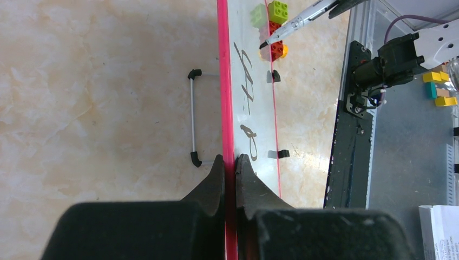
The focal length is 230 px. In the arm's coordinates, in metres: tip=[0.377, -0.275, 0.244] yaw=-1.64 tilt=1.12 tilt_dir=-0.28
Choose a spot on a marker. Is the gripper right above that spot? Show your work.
Marker: pixel (316, 10)
Spot straight below the gripper: (174, 170)
Offset right in the picture ≈ 0.051 m
Offset up in the picture ≈ 0.104 m
Picture right, in the arm's axes = (cos(yaw), sin(yaw)) = (cos(-1.64), sin(-1.64)) = (-0.069, -0.998)
Picture up, in the arm's axes = (-sin(yaw), cos(yaw)) = (0.998, -0.069)
Move = offset right × picture right + offset up × picture up = 0.051 × (-0.069, -0.998) + 0.104 × (0.998, -0.069) = (0.100, -0.058) m
New position = tip + move = (0.377, -0.275) + (0.100, -0.058) = (0.477, -0.333) m
Length of the move = √(0.100² + (-0.058)²) = 0.116 m
Lined up (within 0.02 m)? 0.116 ≥ 0.02, so no
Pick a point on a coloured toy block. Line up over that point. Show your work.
Coloured toy block: pixel (277, 16)
Spot straight below the gripper: (174, 170)
Offset right in the picture ≈ 0.167 m
Offset up in the picture ≈ 0.283 m
Picture right, in the arm's axes = (cos(yaw), sin(yaw)) = (cos(-1.64), sin(-1.64)) = (-0.069, -0.998)
Picture up, in the arm's axes = (-sin(yaw), cos(yaw)) = (0.998, -0.069)
Move = offset right × picture right + offset up × picture up = 0.167 × (-0.069, -0.998) + 0.283 × (0.998, -0.069) = (0.271, -0.186) m
New position = tip + move = (0.377, -0.275) + (0.271, -0.186) = (0.648, -0.461) m
Length of the move = √(0.271² + (-0.186)²) = 0.329 m
Already lined up (within 0.02 m)? 0.329 ≥ 0.02, so no
